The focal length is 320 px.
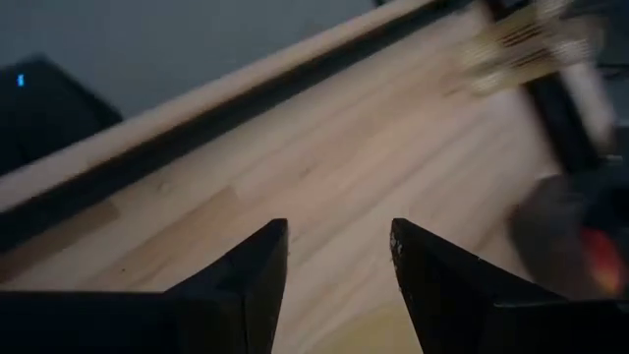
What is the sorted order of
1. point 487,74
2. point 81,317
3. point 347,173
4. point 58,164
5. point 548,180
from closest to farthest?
1. point 81,317
2. point 58,164
3. point 347,173
4. point 487,74
5. point 548,180

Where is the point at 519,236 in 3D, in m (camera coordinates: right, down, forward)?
(0.249, 0.069, 0.388)

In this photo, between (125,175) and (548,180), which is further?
(548,180)

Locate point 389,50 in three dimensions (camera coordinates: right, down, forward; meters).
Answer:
(0.080, -0.141, 0.346)

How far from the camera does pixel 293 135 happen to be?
11.29 inches

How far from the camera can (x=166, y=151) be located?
0.230m

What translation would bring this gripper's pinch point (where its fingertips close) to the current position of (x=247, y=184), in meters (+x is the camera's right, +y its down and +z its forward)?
(-0.068, -0.015, 0.155)

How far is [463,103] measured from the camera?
388mm

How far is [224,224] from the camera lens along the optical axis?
0.829 ft

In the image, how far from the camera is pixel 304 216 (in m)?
0.284

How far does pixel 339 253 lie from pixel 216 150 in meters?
0.142

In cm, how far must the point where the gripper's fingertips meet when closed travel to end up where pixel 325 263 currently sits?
18.7

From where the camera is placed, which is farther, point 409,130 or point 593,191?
point 593,191

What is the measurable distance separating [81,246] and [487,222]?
1.337 feet

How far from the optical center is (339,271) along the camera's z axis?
0.294 m

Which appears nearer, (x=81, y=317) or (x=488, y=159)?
(x=81, y=317)

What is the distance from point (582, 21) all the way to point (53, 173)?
497 millimetres

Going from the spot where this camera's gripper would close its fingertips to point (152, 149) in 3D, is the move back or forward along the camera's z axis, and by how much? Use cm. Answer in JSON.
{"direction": "forward", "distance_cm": 11.5}

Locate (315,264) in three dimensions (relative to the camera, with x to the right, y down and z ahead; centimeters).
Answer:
(-0.1, 7.5, 28.4)

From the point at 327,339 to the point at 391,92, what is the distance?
0.253 m

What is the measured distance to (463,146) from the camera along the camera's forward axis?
1.249 ft

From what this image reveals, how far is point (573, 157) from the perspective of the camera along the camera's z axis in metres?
0.456

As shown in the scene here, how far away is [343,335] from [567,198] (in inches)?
12.79

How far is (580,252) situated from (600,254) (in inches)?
2.49

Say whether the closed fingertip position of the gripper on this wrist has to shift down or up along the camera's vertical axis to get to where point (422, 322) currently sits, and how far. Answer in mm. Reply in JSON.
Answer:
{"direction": "down", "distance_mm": 19}

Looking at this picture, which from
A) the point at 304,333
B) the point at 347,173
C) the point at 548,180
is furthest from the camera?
the point at 548,180

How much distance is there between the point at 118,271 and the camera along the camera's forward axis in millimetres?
218
